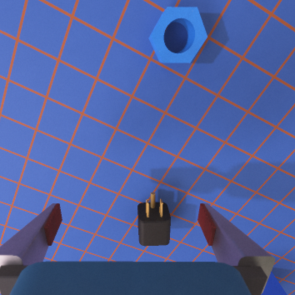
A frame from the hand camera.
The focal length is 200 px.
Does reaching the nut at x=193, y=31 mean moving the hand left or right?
Right
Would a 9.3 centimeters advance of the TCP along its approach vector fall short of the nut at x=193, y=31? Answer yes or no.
No
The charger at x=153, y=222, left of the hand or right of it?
Right
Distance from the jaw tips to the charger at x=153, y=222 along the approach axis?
~3.2 centimeters
